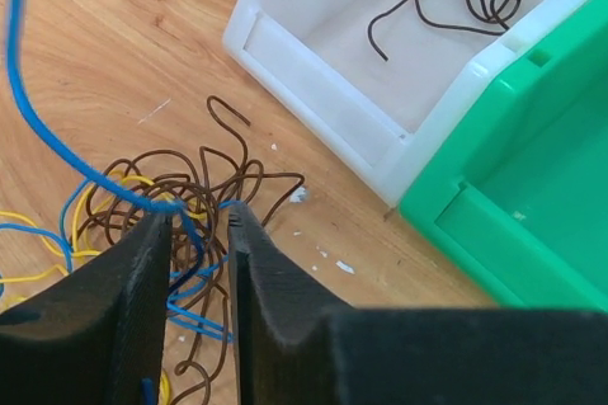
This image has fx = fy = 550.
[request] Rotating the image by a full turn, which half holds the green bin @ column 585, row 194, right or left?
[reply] right
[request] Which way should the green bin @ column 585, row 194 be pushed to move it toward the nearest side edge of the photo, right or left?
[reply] right
